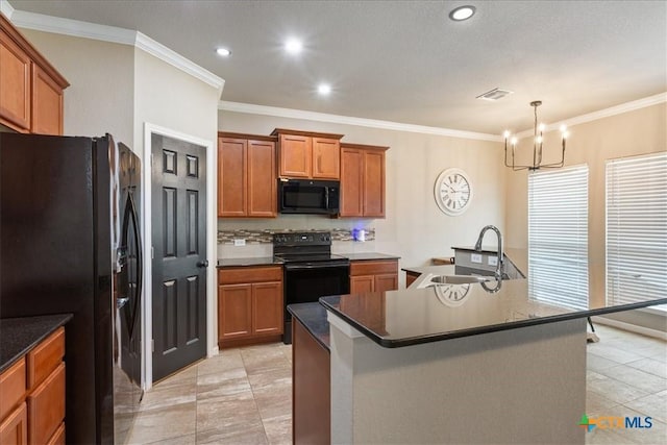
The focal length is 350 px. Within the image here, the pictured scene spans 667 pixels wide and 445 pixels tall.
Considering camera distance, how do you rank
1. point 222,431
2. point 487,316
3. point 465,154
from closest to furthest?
point 487,316 → point 222,431 → point 465,154

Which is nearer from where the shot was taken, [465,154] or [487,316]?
[487,316]

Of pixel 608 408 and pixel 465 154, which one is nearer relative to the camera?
pixel 608 408

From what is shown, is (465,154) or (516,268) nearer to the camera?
(516,268)

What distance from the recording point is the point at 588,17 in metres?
2.34

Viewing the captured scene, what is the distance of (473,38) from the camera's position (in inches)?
103

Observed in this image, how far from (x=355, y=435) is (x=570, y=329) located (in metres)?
0.97

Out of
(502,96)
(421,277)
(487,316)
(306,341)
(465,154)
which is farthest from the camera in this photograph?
(465,154)

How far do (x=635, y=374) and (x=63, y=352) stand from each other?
420 centimetres

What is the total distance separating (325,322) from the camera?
62.3 inches

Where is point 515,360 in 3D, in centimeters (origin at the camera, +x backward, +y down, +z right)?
(-129, 51, 67)

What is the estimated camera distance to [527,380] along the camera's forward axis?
4.28 feet

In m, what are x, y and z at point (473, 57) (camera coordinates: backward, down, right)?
(-2.95, -1.40, 1.19)

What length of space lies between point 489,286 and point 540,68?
253 cm

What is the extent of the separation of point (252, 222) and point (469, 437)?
11.0 ft

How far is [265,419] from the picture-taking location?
7.71ft

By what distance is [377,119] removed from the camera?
4777 millimetres

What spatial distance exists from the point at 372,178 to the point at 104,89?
2.96 meters

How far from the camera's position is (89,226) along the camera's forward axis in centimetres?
175

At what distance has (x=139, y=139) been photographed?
265 centimetres

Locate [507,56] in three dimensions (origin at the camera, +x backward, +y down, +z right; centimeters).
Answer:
(-292, -139, 146)

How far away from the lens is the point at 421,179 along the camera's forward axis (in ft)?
17.1

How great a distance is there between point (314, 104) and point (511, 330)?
352 centimetres
